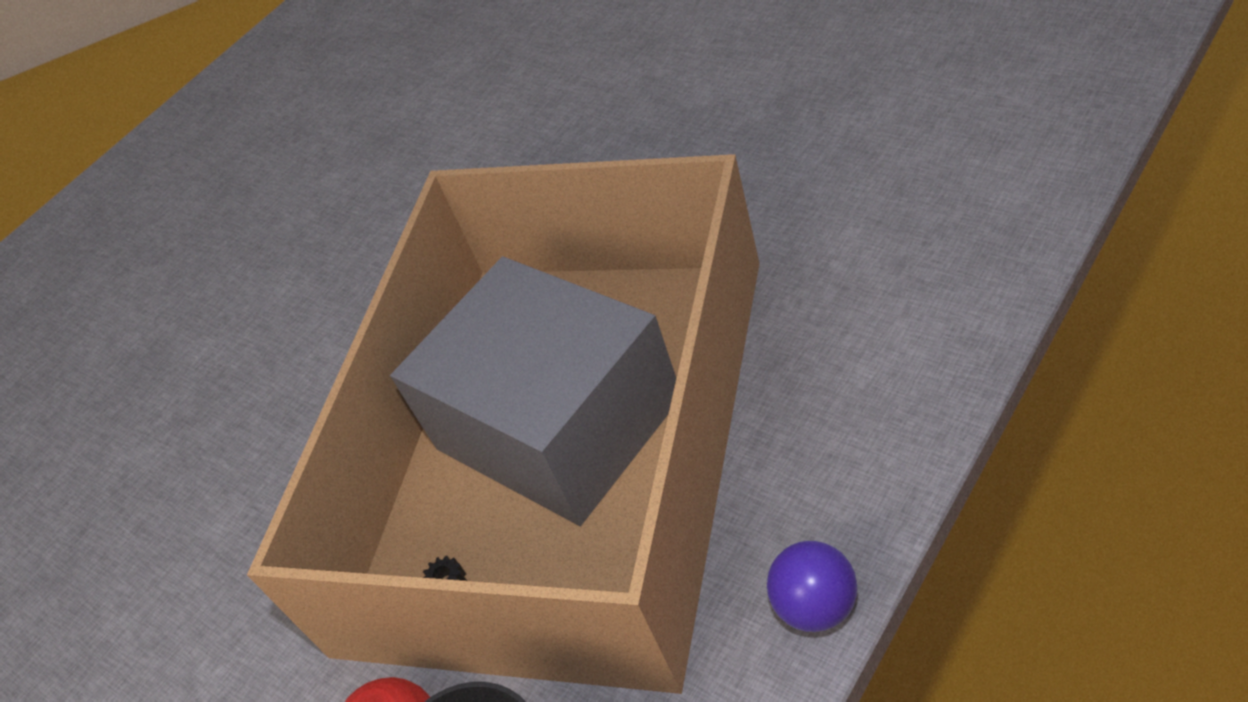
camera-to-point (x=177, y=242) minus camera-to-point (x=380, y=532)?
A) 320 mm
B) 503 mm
A) 320 mm
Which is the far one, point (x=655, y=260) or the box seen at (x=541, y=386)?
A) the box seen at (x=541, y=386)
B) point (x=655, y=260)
B) point (x=655, y=260)
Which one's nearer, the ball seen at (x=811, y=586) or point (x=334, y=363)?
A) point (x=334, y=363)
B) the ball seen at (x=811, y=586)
B) the ball seen at (x=811, y=586)
